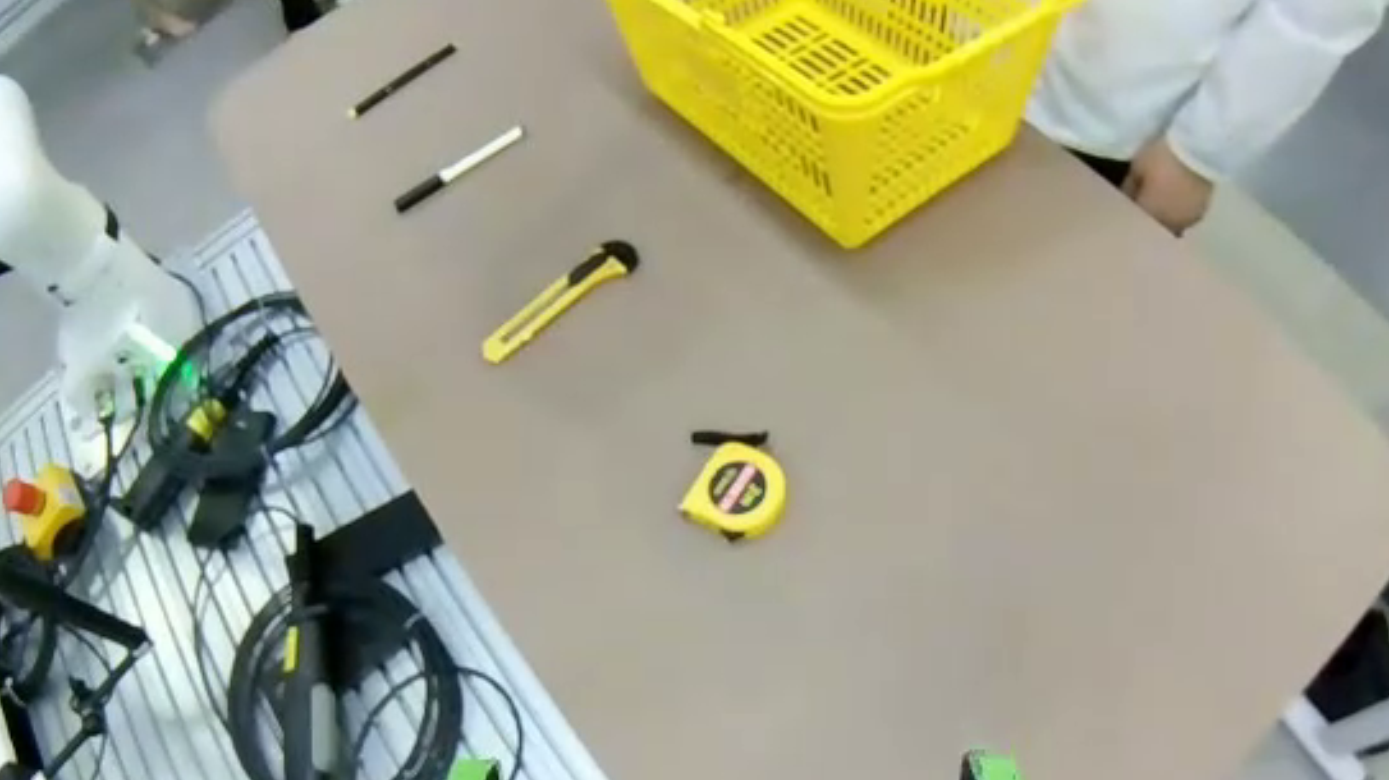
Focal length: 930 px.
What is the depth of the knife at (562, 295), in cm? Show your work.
Physical size ≈ 14.9 cm
Endpoints: (482, 351), (634, 247)
Size in pixels = sqrt((634 - 482)^2 + (351 - 247)^2) = 184 px
Depth = focal length * physical size / size in pixels = 930 * 14.9 / 184 = 75.3 cm
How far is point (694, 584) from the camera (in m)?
0.628
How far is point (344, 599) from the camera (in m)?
0.816
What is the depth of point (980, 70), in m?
0.565
